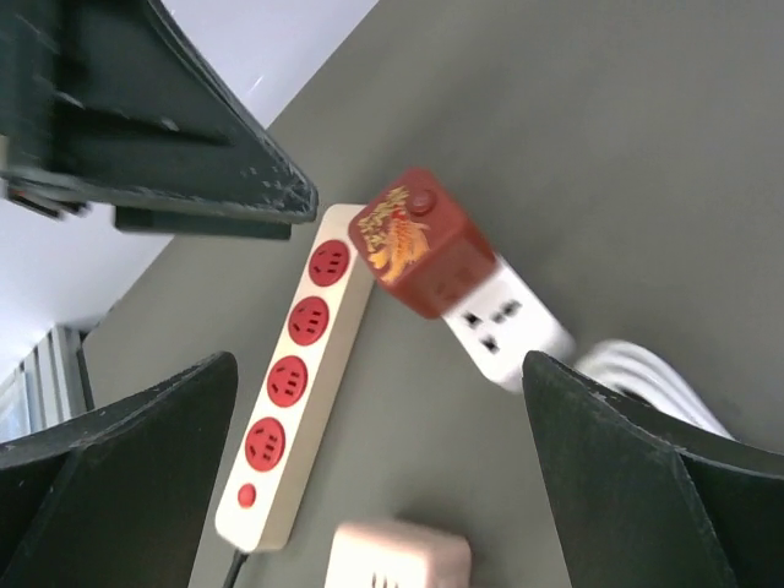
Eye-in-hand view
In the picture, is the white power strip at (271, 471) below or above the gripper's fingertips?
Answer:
Below.
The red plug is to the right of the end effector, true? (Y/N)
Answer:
Y.
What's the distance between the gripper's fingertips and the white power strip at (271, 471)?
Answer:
Around 20.9 centimeters.
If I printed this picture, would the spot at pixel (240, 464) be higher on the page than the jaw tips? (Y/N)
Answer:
N.
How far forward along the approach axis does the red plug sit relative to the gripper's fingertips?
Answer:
Around 8.8 centimeters.
